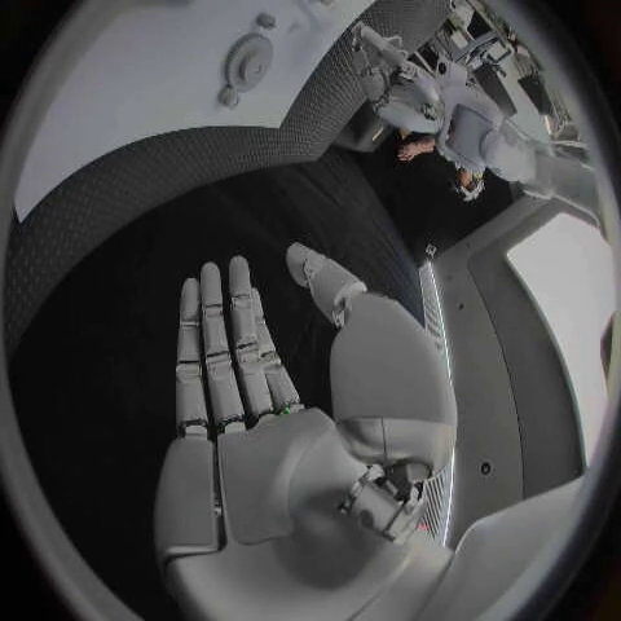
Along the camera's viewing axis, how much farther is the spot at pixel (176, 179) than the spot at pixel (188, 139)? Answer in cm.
around 3.2 centimeters

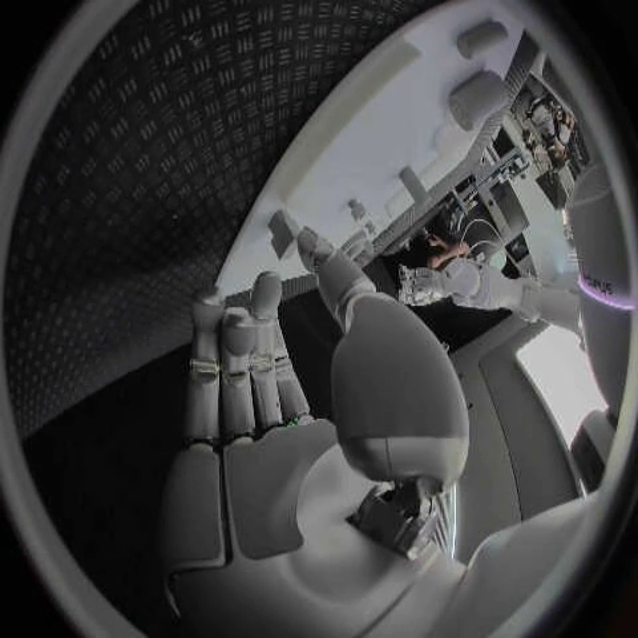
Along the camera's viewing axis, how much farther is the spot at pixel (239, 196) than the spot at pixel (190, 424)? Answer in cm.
around 2.8 centimeters

